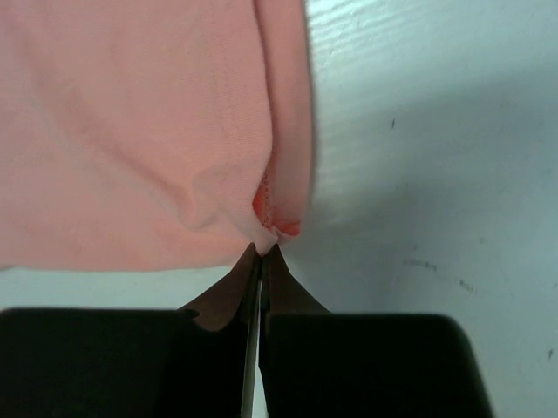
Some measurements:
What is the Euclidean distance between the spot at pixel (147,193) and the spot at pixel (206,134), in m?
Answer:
about 0.045 m
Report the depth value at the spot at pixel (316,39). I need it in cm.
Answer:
about 13.4 cm
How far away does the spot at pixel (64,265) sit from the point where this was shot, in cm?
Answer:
about 20.4 cm
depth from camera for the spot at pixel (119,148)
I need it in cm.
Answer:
about 16.3 cm
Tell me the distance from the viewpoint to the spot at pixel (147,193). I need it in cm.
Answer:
about 16.8 cm
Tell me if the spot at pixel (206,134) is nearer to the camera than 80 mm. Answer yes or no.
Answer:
no
